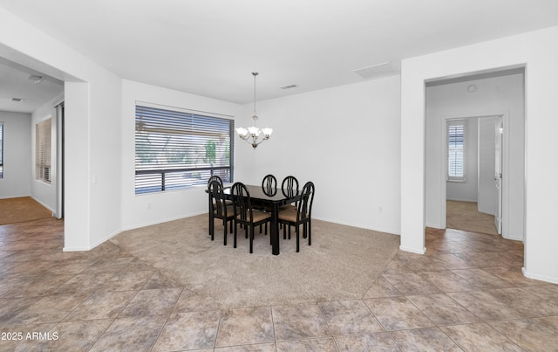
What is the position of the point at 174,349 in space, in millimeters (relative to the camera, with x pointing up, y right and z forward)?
(-1201, -721, 1740)

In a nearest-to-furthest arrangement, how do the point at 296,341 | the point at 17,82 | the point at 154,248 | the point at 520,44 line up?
the point at 296,341
the point at 520,44
the point at 154,248
the point at 17,82

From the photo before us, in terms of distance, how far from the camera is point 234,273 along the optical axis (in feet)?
9.42

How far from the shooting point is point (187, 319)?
2070mm

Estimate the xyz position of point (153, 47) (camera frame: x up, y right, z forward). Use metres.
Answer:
(1.61, -1.59, 3.16)

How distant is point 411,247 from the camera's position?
3.53m

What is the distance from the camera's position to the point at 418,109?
3.42 meters

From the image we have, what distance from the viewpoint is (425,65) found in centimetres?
336

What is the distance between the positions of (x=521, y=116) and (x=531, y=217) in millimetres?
2049

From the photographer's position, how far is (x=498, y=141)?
4520mm

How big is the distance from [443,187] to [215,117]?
5.06 metres

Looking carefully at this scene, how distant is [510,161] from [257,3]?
450 cm

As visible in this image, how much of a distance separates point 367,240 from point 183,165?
4048 mm

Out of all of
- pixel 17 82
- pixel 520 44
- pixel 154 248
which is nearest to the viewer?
pixel 520 44

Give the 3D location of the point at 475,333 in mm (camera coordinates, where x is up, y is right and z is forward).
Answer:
(-1186, 1485, 1898)

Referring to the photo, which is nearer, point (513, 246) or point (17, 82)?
point (513, 246)

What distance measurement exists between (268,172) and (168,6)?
417 cm

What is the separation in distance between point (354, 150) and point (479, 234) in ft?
8.30

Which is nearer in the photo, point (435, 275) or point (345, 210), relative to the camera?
point (435, 275)

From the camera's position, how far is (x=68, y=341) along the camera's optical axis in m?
1.81

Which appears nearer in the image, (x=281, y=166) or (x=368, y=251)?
(x=368, y=251)

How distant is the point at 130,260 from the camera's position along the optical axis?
3225mm

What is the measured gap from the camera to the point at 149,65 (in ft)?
12.3
